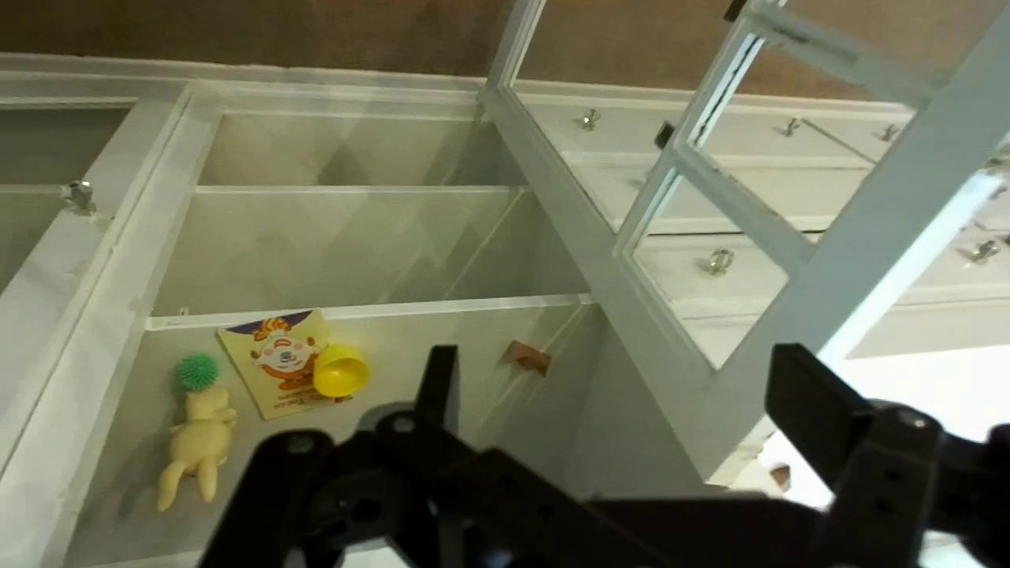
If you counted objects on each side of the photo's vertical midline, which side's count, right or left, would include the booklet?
left
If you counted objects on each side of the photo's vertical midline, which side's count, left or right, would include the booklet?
left
